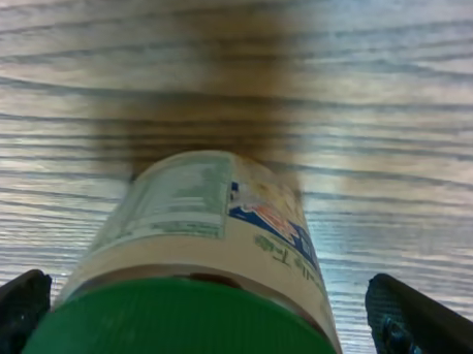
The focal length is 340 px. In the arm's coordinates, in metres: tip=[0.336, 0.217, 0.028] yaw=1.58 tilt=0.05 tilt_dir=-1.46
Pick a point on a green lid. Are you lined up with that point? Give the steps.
Green lid: at (179, 320)
Going straight down, the gripper lands at: (221, 222)
Error right in the image: about -0.004 m
Error up in the image: about 0.028 m (measured parallel to the ground, though from here the point appears below the landing spot)
Image right, in the arm's axes = (cos(yaw), sin(yaw)) = (cos(1.58), sin(1.58)) = (-0.009, 1.000)
Image up, in the arm's axes = (-sin(yaw), cos(yaw)) = (-1.000, -0.009)
Move = error right * image right + error up * image up = -0.004 * (-0.009, 1.000) + 0.028 * (-1.000, -0.009) = (-0.028, -0.004) m
New position = tip + move = (0.336, 0.217) + (-0.028, -0.004) = (0.308, 0.213) m
Distance to move = sqrt((-0.028)^2 + (-0.004)^2) = 0.028 m
Lined up (within 0.02 m)? 0.028 >= 0.02, so no
